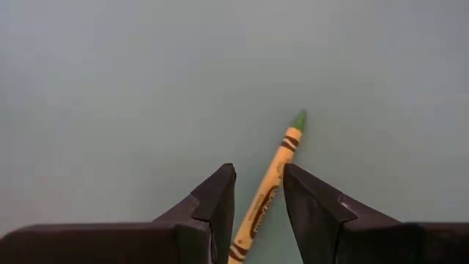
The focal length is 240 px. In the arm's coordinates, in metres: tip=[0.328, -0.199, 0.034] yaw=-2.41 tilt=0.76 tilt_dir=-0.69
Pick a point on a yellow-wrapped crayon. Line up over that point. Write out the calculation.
Yellow-wrapped crayon: at (270, 182)
Spot straight below the gripper: (261, 185)
Error right in the image ≈ 0.005 m
Error up in the image ≈ 0.001 m
Image right, in the arm's axes = (cos(yaw), sin(yaw)) = (cos(-2.41), sin(-2.41)) = (-0.744, -0.668)
Image up, in the arm's axes = (-sin(yaw), cos(yaw)) = (0.668, -0.744)
Move = error right × image right + error up × image up = 0.005 × (-0.744, -0.668) + 0.001 × (0.668, -0.744) = (-0.003, -0.004) m
Goal = tip + move = (0.328, -0.199) + (-0.003, -0.004) = (0.325, -0.203) m
Distance to move = √((-0.003)² + (-0.004)²) = 0.005 m
Lined up to begin with (within 0.02 m)? 0.005 < 0.02, so yes
